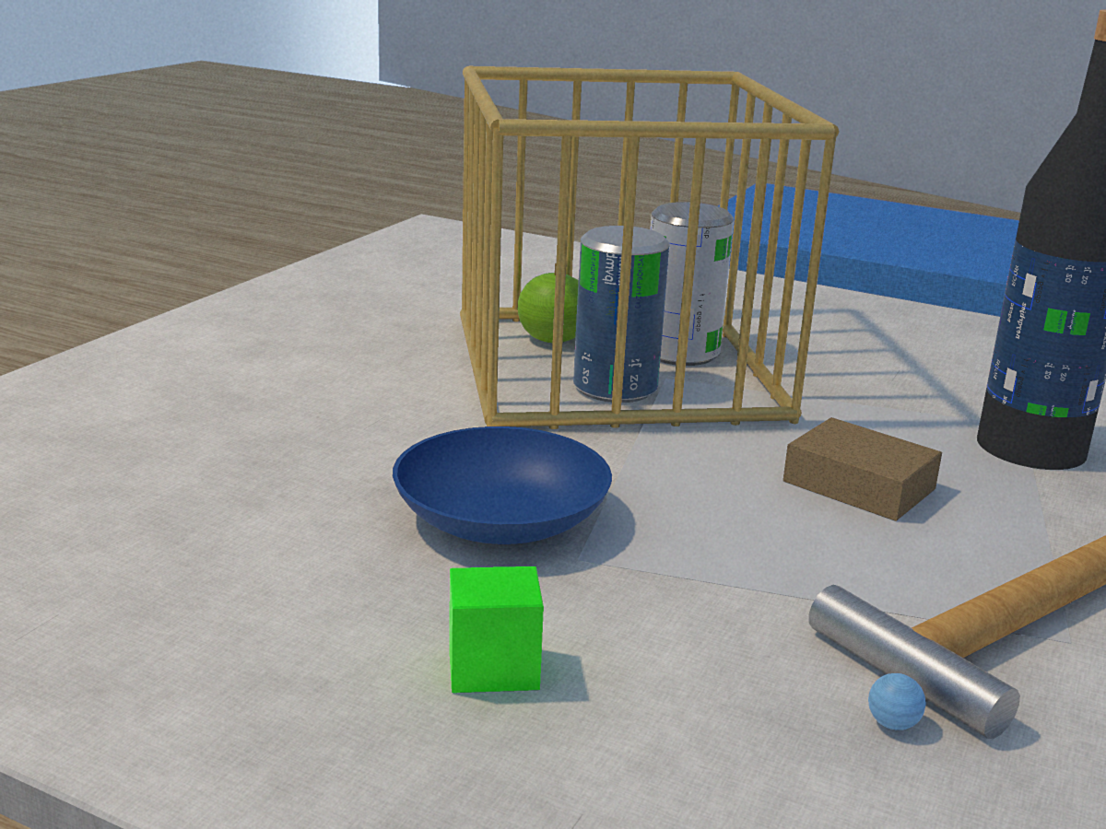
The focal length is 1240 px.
**Question:** How far away from the viewer does the can near [703, 280] sit?
1: 3.844 metres 2: 0.987 metres 3: 1.948 metres
**Answer:** 2

**Question:** Estimate the distance between the camera and the box near [862, 468].
1: 3.235 metres 2: 6.553 metres 3: 0.789 metres 4: 1.597 metres
**Answer:** 3

**Question:** Is the hammer near [959, 635] or point [1089, 251] the nearer one?
1: the hammer near [959, 635] 2: point [1089, 251]
**Answer:** 1

**Question:** Of the block near [495, 629] and point [815, 238], is the latter farther from the camera?
1: No 2: Yes
**Answer:** 2

**Question:** Depth difference? point [457, 259] vs. point [776, 224].
1: 0.318 metres 2: 0.580 metres
**Answer:** 1

